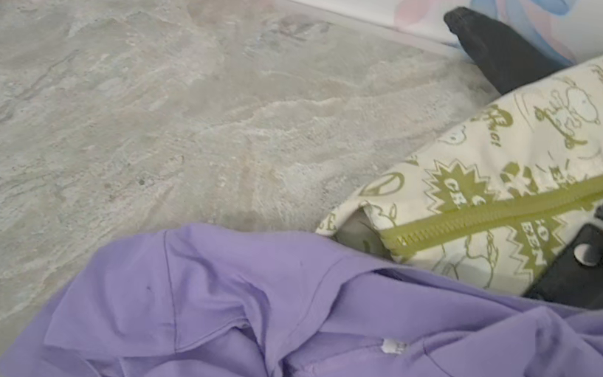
foreground pick, pixel (x=498, y=252) vs pixel (x=326, y=11) ... Pixel (x=498, y=252).
sensor-to-pixel (x=253, y=198) distance ... 44.1 centimetres.
pixel (x=536, y=178) z-depth ... 31.8 centimetres.
depth at pixel (x=83, y=248) ... 44.6 centimetres.
